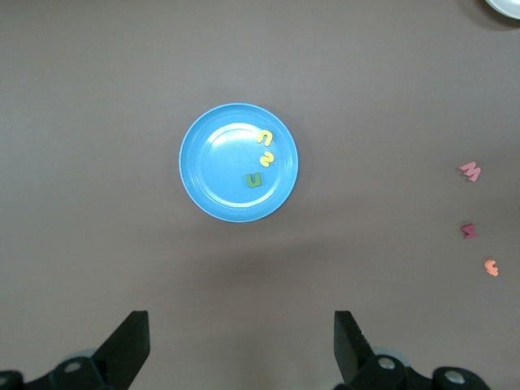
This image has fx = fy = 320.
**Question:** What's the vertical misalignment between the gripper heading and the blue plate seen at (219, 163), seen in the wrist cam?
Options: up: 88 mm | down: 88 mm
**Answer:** up: 88 mm

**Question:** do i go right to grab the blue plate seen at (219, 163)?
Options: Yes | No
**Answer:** No

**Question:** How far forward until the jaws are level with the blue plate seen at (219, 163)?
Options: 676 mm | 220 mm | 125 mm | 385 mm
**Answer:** 385 mm

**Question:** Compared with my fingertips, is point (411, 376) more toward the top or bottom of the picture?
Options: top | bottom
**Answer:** bottom

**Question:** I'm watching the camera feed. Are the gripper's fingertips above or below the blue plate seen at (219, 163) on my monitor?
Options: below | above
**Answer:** below

